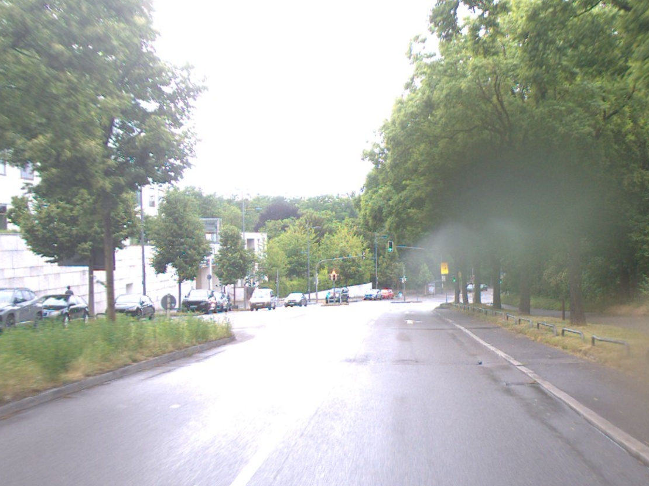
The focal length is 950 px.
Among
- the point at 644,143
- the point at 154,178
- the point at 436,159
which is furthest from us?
the point at 644,143

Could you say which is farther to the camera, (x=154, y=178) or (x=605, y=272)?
(x=605, y=272)

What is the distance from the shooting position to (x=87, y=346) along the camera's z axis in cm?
1653

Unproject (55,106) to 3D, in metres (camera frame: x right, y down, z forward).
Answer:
(-3.48, -1.69, 12.77)

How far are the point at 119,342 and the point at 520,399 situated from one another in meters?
7.98

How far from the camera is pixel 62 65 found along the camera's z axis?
1134 centimetres

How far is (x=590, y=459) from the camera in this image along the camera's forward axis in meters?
8.02

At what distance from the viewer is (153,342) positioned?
1888 cm

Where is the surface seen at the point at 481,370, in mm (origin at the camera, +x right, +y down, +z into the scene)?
(2791, 2169, 16668)

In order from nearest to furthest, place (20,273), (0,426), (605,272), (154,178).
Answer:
(0,426)
(154,178)
(605,272)
(20,273)

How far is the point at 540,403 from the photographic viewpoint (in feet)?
39.2

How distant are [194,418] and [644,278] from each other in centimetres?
3024

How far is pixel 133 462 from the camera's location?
8.23 metres

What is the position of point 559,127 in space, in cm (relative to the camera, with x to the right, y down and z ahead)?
(577, -271, 2294)

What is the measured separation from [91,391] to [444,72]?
15.1 m

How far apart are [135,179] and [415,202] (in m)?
26.3

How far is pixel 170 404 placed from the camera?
12.1 m

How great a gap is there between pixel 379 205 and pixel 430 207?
26.6 feet

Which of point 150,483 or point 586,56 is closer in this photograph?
point 150,483

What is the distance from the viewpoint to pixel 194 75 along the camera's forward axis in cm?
2015

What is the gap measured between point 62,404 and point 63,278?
168 ft

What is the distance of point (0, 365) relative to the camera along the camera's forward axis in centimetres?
1304

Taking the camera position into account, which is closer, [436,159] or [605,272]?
[436,159]
